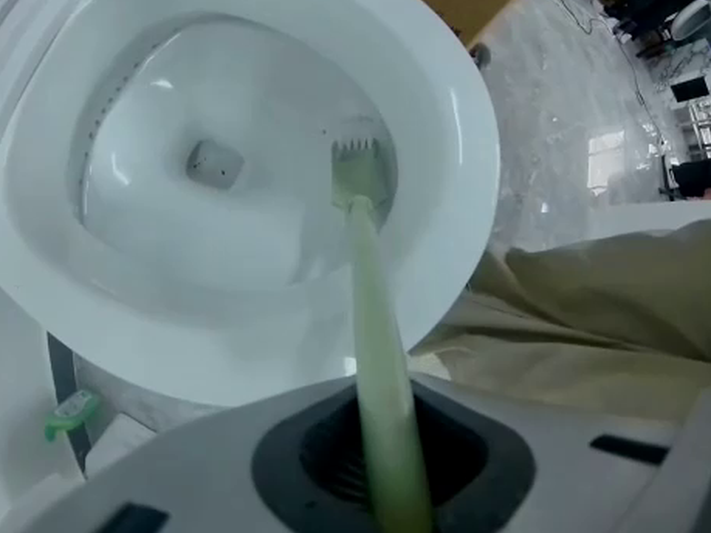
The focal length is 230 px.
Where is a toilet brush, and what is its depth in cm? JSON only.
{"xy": [370, 316], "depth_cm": 10.4}
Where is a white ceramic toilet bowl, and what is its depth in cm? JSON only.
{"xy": [460, 130], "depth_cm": 12.7}
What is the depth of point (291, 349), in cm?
11.7
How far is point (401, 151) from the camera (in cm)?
17.5
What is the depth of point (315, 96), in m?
0.225
